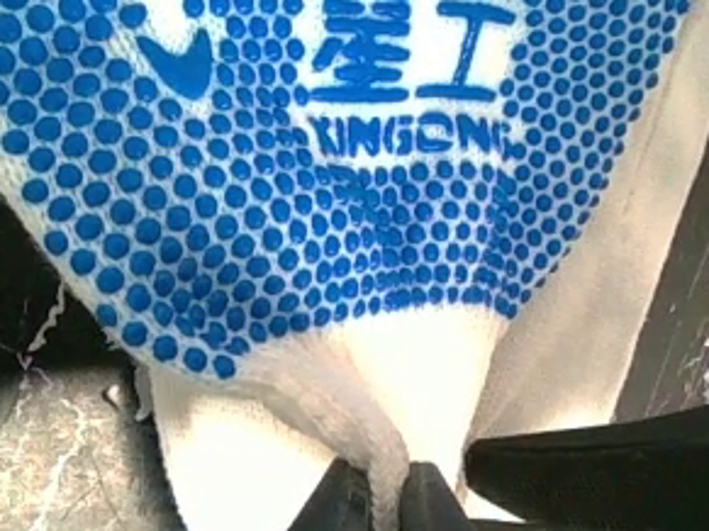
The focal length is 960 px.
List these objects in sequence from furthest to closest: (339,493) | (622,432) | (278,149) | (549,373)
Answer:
(549,373) → (622,432) → (278,149) → (339,493)

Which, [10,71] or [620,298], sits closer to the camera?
[10,71]

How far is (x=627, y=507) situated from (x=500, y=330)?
4.1 centimetres

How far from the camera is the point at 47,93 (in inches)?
5.05

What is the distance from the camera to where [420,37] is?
0.160 meters

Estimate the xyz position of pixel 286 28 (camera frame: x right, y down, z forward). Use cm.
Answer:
(-1.0, -3.5, 14.8)

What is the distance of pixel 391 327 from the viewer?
0.528 ft

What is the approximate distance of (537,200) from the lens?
18.2 centimetres

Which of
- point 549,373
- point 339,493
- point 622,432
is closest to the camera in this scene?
point 339,493

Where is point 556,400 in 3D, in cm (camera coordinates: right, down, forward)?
(4.6, 3.1, 21.4)

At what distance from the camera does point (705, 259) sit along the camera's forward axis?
259mm

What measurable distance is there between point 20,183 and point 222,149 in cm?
2.8

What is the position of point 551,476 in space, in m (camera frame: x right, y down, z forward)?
(0.039, 0.041, 0.183)

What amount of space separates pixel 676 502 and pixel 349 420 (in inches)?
2.56

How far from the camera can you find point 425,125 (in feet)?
0.542

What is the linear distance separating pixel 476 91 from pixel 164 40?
2.31 inches

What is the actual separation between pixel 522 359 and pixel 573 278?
0.022 metres

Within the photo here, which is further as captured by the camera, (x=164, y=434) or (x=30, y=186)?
(x=164, y=434)

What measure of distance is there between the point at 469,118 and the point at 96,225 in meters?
0.069

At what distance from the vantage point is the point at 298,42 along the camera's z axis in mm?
150

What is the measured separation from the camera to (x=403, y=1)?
0.156 metres

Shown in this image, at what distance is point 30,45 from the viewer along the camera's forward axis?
0.126 m
